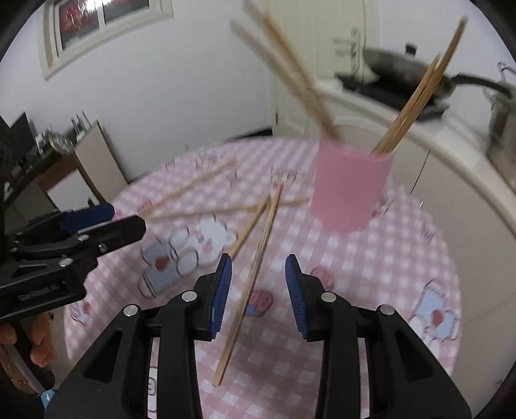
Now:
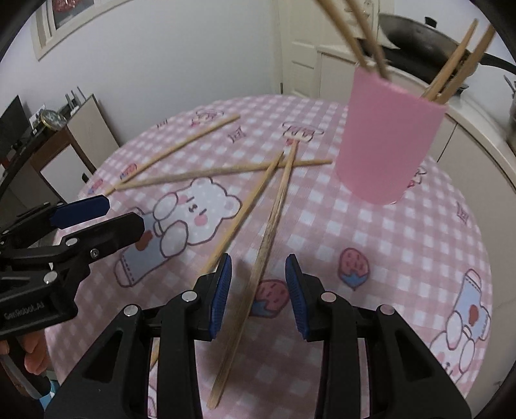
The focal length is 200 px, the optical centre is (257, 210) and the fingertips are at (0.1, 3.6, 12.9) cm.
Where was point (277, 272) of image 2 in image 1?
[264, 285]
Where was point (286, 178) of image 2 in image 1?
[271, 215]
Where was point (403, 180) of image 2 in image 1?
[362, 213]
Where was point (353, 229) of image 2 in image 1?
[322, 253]
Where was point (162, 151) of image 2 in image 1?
[173, 190]
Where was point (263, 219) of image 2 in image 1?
[254, 248]
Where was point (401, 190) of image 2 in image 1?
[365, 219]
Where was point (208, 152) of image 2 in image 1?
[211, 193]
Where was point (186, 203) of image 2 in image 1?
[195, 235]
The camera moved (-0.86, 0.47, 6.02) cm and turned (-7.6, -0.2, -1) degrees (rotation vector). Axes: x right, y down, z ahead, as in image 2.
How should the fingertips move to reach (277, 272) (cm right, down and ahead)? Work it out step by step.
Match in image 1: (264, 285)
Lens distortion: too large to triangulate
Estimated depth: about 13.8 cm
Right of the camera = (x - centre x) * depth / focal length = (277 - 257) * 13.8 / 200 = 1.4 cm
Down from the camera = (y - centre y) * depth / focal length = (272 - 210) * 13.8 / 200 = 4.3 cm
Offset = (right, down, depth) - fingertips = (1.4, 4.3, 13.8) - (0.1, 3.6, 12.9) = (1.3, 0.7, 0.9) cm
If I closed now, would that point be between the fingertips? maybe
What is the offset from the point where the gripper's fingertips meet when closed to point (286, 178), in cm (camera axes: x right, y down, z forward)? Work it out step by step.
Match in image 1: (271, 215)
Lens distortion: small
Without the rotation = (271, 215) rotated by (7.6, 0.2, 1) degrees = (272, 189)
Parallax in x = 272 - 286 = -14 px
Pixels from centre = 272 - 257 = 15 px
Depth = (focal length * move right - pixels from centre * move ahead) / parallax = (200 * (-0.86) - 15 * 6.02) / (-14) = (-172 - 90.3) / (-14) = -262.3 / (-14) = 18.7 cm
Right of the camera = (x - centre x) * depth / focal length = (286 - 257) * 18.7 / 200 = 2.7 cm
Down from the camera = (y - centre y) * depth / focal length = (178 - 210) * 18.7 / 200 = -3.0 cm
Offset = (right, down, depth) - fingertips = (2.7, -3.0, 18.7) - (0.1, 3.6, 12.9) = (2.6, -6.6, 5.8) cm
If I closed now, would that point be between the fingertips? no
